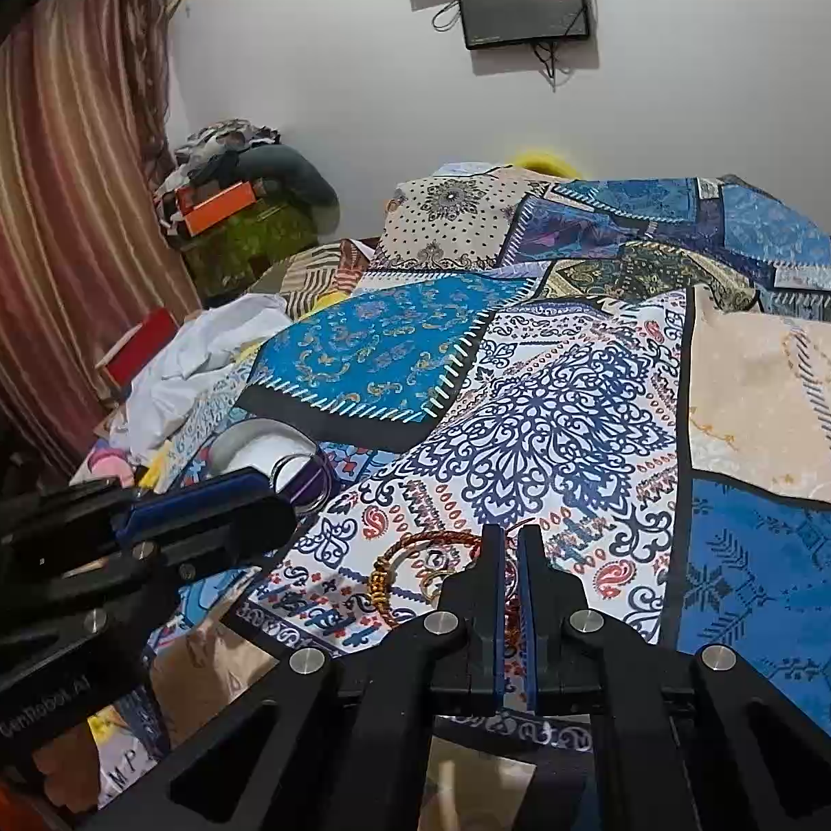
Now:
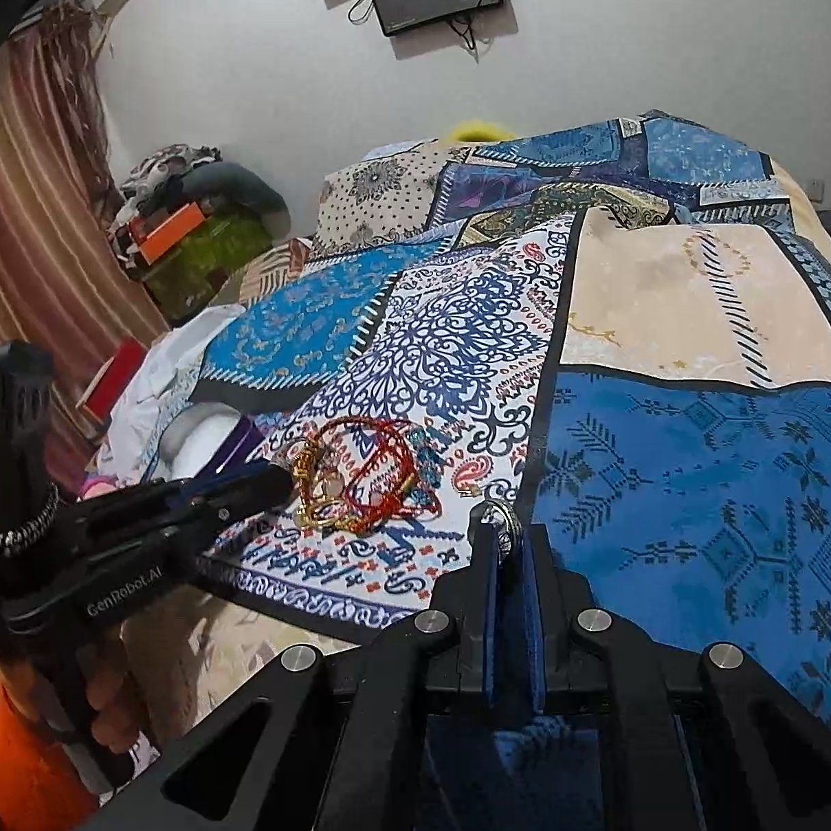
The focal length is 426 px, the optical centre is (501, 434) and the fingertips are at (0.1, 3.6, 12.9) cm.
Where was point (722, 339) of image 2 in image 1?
[820, 456]
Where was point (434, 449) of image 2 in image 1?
[572, 545]
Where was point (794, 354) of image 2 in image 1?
out of view
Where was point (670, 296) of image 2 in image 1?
[772, 398]
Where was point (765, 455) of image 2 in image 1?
out of view
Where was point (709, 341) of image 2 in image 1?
[810, 455]
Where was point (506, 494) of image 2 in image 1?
[652, 603]
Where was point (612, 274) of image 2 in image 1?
[720, 365]
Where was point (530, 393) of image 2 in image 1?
[670, 499]
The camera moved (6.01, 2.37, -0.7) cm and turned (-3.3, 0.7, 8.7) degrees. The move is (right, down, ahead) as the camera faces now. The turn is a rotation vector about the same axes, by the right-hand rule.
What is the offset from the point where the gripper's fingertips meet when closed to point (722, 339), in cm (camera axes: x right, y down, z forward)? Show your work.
In image 1: (820, 456)
Lens distortion: too large to triangulate
Depth by eye ≈ 19.9 cm
Right of the camera ≈ 11.6 cm
Down from the camera ≈ -5.0 cm
Offset = (right, down, depth) - fingertips = (11.6, -5.0, 19.9) - (0.1, 3.6, 12.9) = (11.5, -8.6, 7.0) cm
Between the fingers? no
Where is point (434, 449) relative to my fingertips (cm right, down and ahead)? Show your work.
In image 1: (572, 545)
Lens distortion: small
Without the rotation = (572, 545) rotated by (3.3, -0.7, -8.7) degrees = (580, 508)
Shift in x = 580 - 434 = 146 px
Pixels from centre = 580 - 501 = 79 px
Depth = (focal length * move right - pixels from centre * move ahead) / shift = (426 * 6.01 - 79 * (-0.7)) / 146 = (2560.26 - (-55.3)) / 146 = 2615.56 / 146 = 17.9 cm
Right of the camera = (x - centre x) * depth / focal length = (434 - 501) * 17.9 / 426 = -2.8 cm
Down from the camera = (y - centre y) * depth / focal length = (449 - 434) * 17.9 / 426 = 0.6 cm
Offset = (right, down, depth) - fingertips = (-2.8, 0.6, 17.9) - (0.1, 3.6, 12.9) = (-2.9, -3.0, 5.0) cm
Between the fingers? no
